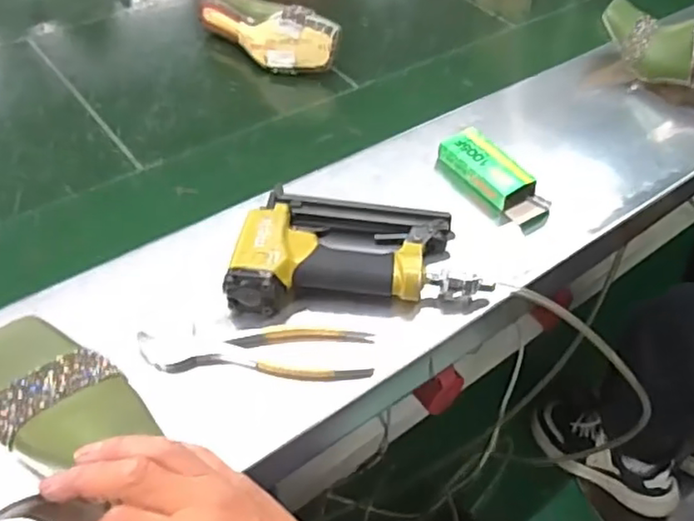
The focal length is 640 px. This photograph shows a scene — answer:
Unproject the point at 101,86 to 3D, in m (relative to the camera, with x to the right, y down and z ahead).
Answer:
(-0.317, -0.226, 0.866)

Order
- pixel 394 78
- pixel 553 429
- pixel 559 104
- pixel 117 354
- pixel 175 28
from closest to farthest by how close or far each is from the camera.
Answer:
1. pixel 117 354
2. pixel 559 104
3. pixel 394 78
4. pixel 175 28
5. pixel 553 429

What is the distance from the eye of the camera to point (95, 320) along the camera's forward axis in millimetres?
553

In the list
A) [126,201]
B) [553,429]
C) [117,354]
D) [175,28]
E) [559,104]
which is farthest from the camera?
[553,429]

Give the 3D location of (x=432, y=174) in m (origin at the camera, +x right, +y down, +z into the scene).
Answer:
(0.096, -0.096, 0.707)

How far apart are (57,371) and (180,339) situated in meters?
0.104

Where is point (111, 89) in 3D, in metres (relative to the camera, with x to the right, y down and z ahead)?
(-0.304, -0.223, 0.865)

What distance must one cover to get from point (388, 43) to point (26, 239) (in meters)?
0.562

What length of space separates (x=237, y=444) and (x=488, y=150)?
0.402 metres

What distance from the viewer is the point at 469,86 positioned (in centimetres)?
88.8

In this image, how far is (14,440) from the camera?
0.446 meters

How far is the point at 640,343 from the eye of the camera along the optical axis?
0.880 m

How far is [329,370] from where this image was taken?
53.4 cm

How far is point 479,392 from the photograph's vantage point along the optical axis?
3.396ft

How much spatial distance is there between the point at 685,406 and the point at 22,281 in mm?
830

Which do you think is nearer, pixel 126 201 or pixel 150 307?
pixel 150 307

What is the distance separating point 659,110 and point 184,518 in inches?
31.54

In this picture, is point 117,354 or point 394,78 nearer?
point 117,354

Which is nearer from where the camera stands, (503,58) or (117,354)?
(117,354)

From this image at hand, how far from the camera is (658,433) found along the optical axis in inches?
42.71

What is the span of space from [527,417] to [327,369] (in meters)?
0.853

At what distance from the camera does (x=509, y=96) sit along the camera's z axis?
32.51 inches

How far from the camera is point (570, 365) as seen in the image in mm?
1223
